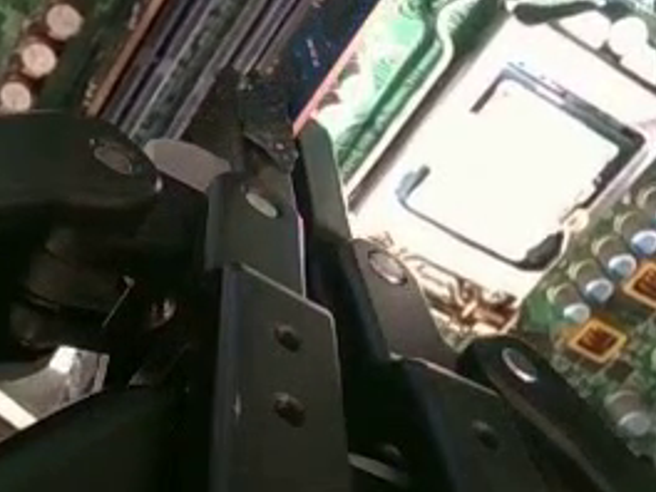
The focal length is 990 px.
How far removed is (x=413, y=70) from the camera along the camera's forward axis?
7.60 inches

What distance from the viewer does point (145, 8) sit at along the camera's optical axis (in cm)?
16.7

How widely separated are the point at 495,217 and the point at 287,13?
0.065 m

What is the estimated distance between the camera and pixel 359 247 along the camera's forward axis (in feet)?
0.438

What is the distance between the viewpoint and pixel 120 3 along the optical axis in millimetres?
172

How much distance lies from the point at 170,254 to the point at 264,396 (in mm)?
32

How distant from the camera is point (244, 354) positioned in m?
0.088

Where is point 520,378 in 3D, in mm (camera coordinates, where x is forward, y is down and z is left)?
(118, 15, -22)

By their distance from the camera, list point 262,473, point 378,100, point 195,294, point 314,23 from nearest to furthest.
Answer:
point 262,473 → point 195,294 → point 314,23 → point 378,100

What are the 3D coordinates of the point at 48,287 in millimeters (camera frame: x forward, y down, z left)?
(105, 4, 30)

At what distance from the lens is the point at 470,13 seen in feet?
0.616

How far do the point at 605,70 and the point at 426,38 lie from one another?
3.6 cm

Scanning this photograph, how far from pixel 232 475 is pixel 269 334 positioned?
0.074 feet

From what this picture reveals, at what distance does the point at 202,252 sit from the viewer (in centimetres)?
10.9

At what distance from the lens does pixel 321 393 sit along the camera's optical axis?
90 mm

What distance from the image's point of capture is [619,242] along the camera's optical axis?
217 millimetres

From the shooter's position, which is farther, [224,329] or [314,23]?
[314,23]

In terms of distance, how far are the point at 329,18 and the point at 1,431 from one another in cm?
13.0

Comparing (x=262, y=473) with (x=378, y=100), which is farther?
(x=378, y=100)

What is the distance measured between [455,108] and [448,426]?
11.2 centimetres

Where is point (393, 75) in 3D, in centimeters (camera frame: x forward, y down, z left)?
(19.3, -3.3, -1.3)

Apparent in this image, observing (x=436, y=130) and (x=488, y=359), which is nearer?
(x=488, y=359)

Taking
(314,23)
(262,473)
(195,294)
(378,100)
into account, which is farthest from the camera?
(378,100)
